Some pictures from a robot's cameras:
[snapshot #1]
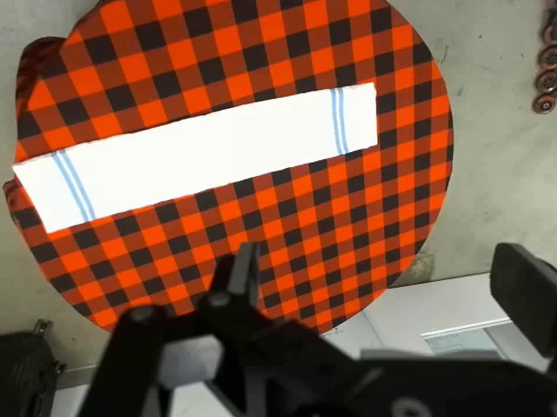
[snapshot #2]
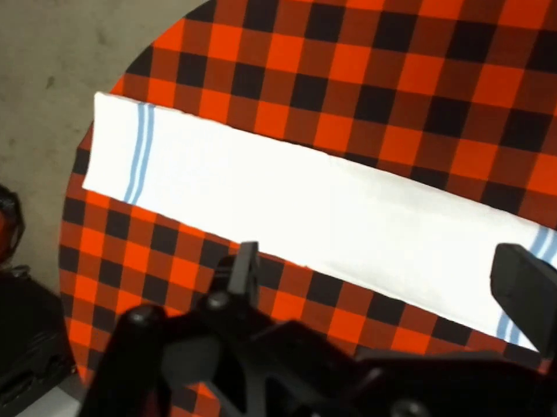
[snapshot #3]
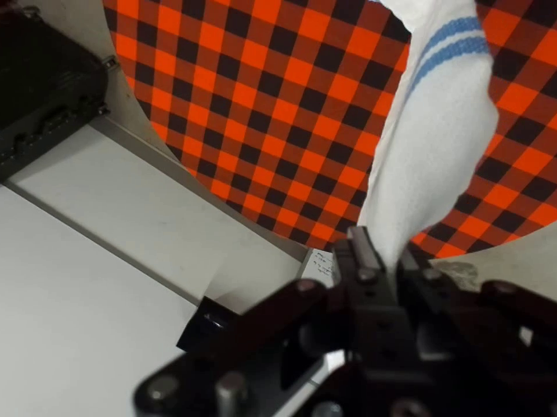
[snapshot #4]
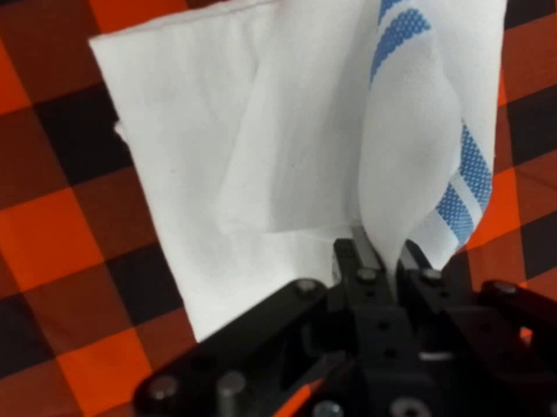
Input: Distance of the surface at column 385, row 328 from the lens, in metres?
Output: about 0.097 m
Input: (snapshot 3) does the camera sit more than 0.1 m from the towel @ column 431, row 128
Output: yes
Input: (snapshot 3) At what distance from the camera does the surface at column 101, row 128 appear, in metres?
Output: about 1.944 m
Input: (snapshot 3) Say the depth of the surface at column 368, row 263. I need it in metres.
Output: about 0.140 m
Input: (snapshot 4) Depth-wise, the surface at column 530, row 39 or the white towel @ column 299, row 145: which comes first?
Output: the white towel @ column 299, row 145
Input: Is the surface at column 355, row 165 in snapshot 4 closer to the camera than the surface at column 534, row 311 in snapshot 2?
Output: no
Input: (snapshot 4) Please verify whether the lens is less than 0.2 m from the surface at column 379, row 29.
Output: yes
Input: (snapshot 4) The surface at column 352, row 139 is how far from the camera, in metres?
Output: about 0.180 m
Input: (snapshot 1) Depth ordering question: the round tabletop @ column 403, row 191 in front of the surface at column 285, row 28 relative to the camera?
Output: no
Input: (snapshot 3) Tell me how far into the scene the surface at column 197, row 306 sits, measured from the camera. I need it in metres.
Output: about 1.600 m
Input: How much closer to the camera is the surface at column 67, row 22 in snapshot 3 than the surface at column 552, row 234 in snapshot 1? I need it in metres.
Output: 0.370 m
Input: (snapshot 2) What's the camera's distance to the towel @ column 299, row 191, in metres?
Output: about 0.544 m
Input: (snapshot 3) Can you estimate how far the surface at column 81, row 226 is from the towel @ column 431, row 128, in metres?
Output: about 1.660 m
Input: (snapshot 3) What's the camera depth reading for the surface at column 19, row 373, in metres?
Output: about 1.243 m
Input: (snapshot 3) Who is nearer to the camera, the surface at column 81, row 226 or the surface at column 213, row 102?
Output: the surface at column 213, row 102
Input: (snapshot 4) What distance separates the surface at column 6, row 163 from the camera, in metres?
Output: about 0.203 m
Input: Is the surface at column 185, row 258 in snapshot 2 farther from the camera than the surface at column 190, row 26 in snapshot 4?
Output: yes
